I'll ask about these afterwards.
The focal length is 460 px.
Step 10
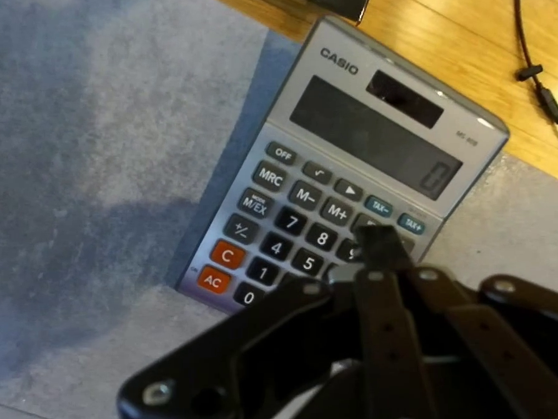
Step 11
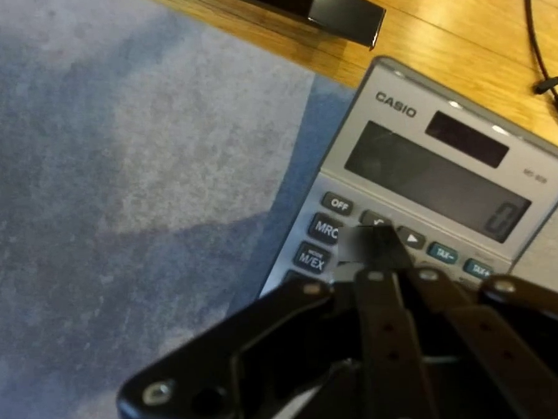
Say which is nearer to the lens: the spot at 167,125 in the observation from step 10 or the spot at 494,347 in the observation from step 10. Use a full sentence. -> Of the spot at 494,347 in the observation from step 10 and the spot at 167,125 in the observation from step 10, the one nearer the lens is the spot at 494,347 in the observation from step 10.
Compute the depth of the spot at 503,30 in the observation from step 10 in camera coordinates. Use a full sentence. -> The spot at 503,30 in the observation from step 10 appears at a camera distance of 105.2 centimeters.
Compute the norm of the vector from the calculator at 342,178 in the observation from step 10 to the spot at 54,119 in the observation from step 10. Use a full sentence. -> Measured in 3D, the distance from the calculator at 342,178 in the observation from step 10 to the spot at 54,119 in the observation from step 10 is 13.6 centimeters.
